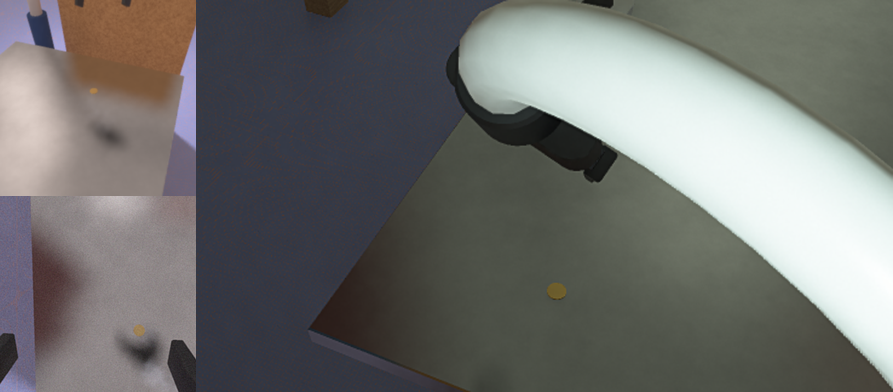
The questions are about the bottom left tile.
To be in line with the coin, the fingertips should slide 6.9cm to the right.
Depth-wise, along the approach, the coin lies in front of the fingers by 20.3cm.
